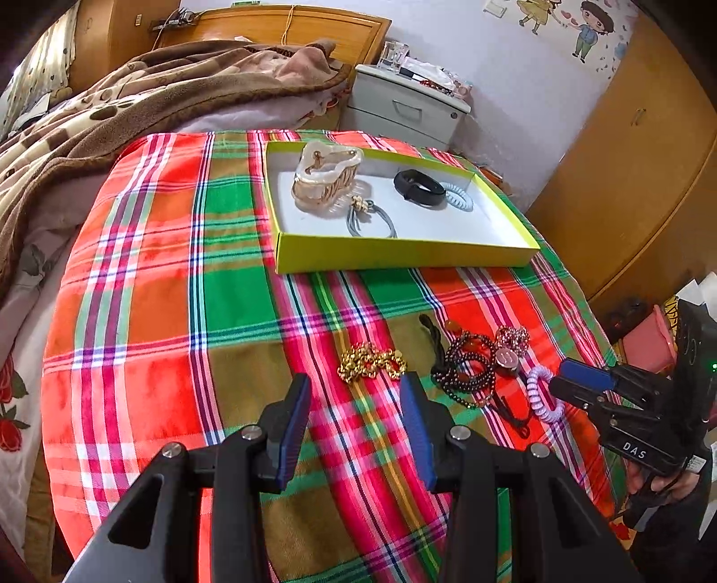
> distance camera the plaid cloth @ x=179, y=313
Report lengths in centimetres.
approx. 14.0 cm
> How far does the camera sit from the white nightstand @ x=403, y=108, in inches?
approx. 28.9 in
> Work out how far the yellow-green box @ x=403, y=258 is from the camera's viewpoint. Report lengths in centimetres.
approx. 19.9 cm
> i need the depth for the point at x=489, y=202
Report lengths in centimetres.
approx. 31.5 cm
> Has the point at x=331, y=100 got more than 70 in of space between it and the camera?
no
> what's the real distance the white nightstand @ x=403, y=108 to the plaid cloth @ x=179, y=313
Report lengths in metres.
approx. 0.934 m
